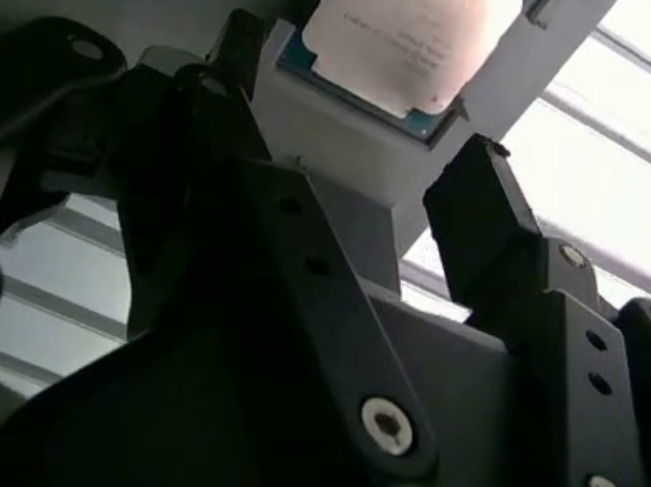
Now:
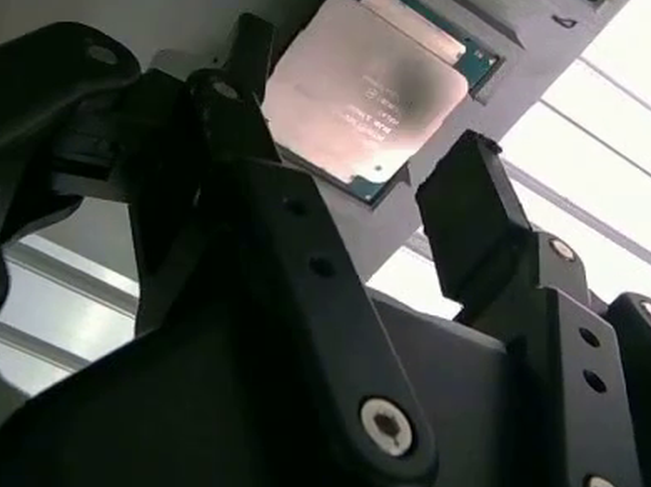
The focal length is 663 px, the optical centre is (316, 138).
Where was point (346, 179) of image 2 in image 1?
[400, 113]
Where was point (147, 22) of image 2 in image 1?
out of view
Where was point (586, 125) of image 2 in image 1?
[645, 53]
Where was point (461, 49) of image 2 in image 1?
out of view
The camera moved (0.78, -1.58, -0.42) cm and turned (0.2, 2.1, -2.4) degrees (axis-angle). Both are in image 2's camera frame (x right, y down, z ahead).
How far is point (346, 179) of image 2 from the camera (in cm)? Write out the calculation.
In image 1: (400, 113)
Lens distortion: small
With the camera's turn undone = (400, 113) rotated by (-0.2, -2.1, 2.4) degrees = (376, 118)
Disparity in y = 118 − 179 = -61 px
Pixels from centre = 118 − 138 = -20 px
Depth = (focal length × move down − pixels from centre × move ahead) ÷ disparity = (663 × (-1.58) − (-20) × (-0.42)) ÷ (-61) = (-1047.54 − 8.4) ÷ (-61) = -1055.94 ÷ (-61) = 17.3 cm
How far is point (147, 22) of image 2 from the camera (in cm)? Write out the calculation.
In image 1: out of view, so can't triangulate
Depth ≈ 17.2 cm
